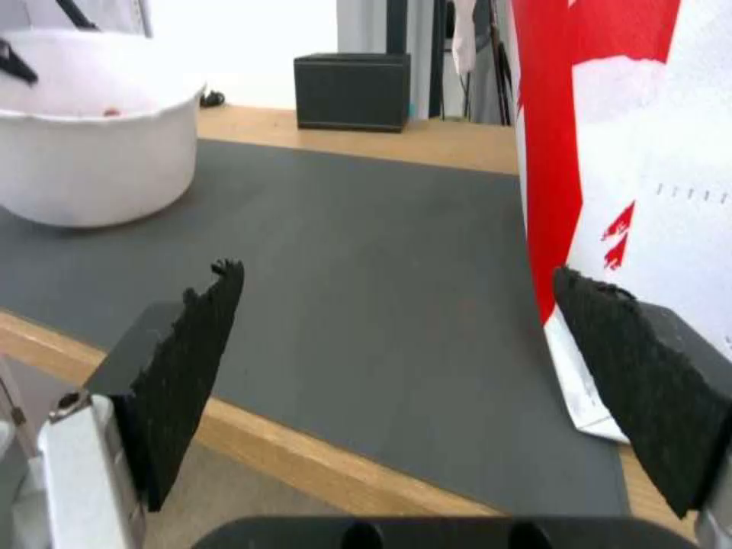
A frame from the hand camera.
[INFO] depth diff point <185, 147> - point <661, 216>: 0.302 metres
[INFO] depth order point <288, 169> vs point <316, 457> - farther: point <288, 169>
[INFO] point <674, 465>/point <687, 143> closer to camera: point <674, 465>
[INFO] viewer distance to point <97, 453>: 0.063 metres
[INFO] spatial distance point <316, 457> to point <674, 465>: 0.162 metres
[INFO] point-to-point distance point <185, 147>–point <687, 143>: 0.483 metres
